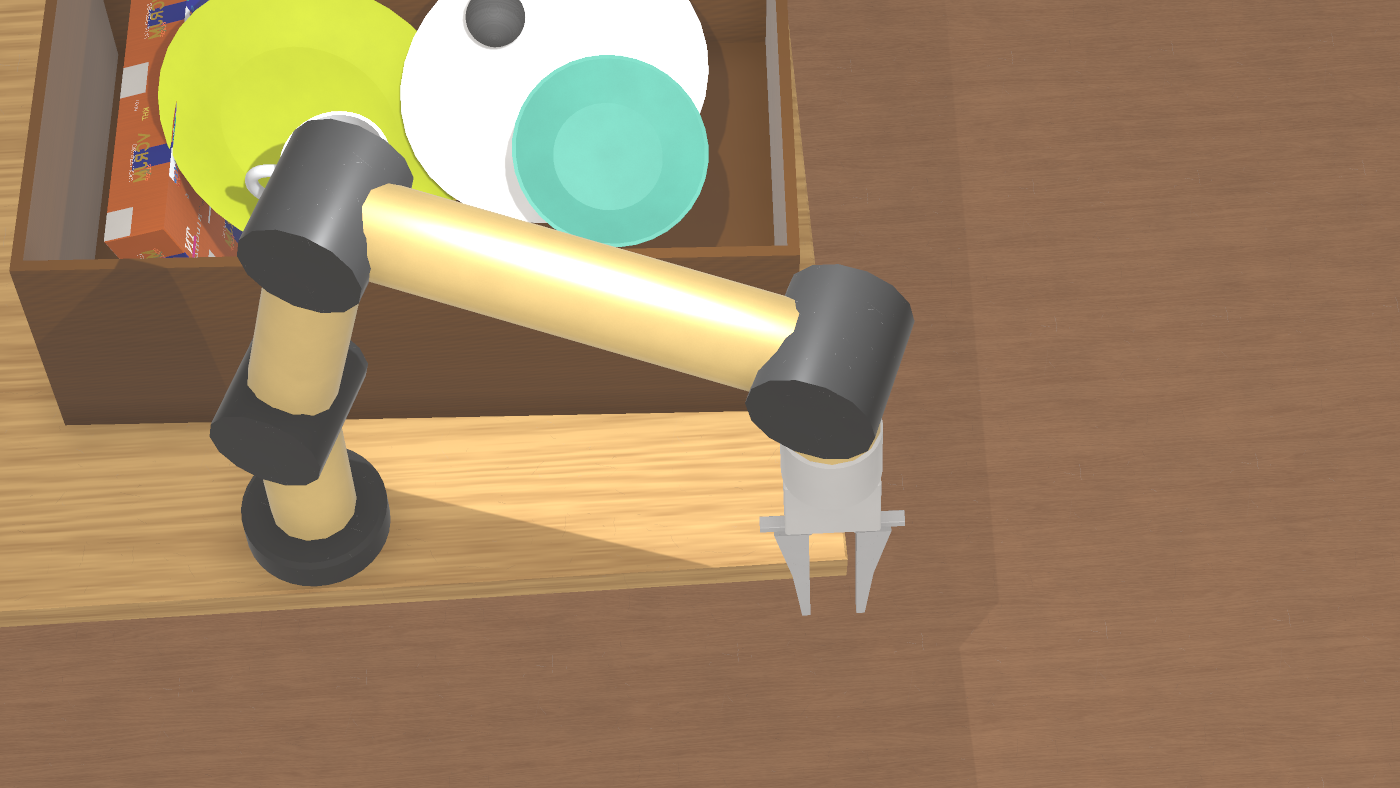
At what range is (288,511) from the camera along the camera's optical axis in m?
2.19

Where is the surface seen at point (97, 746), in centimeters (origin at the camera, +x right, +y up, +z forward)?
(-68.1, -39.9, 319.4)

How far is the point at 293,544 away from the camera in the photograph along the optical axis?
2.22 metres

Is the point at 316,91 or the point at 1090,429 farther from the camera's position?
the point at 1090,429

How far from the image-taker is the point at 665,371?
89.70 inches

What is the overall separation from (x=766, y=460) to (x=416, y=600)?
30.6cm

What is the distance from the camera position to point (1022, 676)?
10.620 ft

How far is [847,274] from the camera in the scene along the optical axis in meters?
1.86

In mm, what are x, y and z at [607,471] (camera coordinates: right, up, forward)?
(-75, -63, 2301)

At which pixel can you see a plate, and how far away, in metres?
(610, 150), 2.260 metres

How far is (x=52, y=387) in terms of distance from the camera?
2278 mm

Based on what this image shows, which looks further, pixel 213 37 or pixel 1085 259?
pixel 1085 259

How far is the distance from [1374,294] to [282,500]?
5.865 feet

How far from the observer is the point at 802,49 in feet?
12.27

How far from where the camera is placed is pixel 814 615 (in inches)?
129.17

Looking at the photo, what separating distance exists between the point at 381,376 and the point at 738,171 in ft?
1.28

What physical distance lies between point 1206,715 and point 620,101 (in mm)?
1288

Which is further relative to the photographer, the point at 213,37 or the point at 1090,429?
the point at 1090,429
